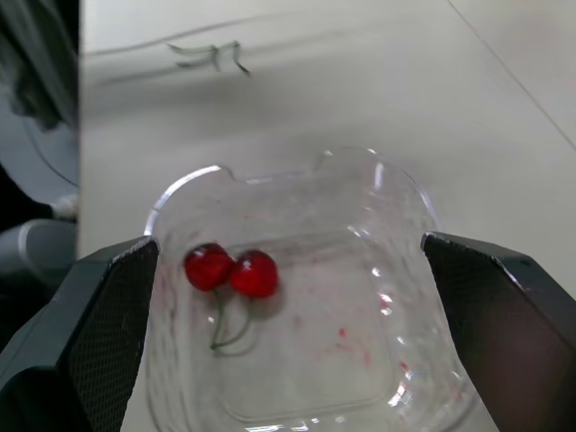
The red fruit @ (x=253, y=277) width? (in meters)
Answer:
A grasp on the red fruit @ (x=253, y=277) requires a jaw opening of about 0.029 m.
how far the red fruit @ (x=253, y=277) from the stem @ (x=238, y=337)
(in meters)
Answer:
The stem @ (x=238, y=337) lies at a distance from the red fruit @ (x=253, y=277) of about 0.040 m.
